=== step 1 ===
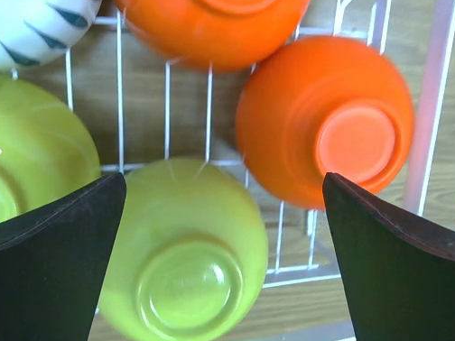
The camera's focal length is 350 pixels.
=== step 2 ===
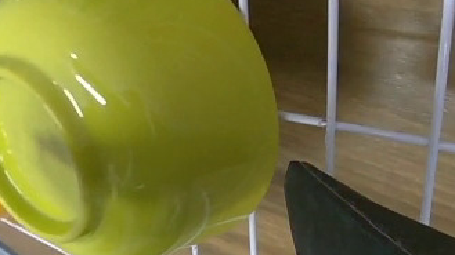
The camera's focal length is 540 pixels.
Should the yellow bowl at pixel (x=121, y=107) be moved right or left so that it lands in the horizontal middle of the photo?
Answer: right
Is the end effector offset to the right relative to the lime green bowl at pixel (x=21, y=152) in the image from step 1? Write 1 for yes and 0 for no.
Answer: 1
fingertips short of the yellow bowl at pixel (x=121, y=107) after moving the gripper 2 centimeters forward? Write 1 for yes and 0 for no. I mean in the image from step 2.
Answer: 0
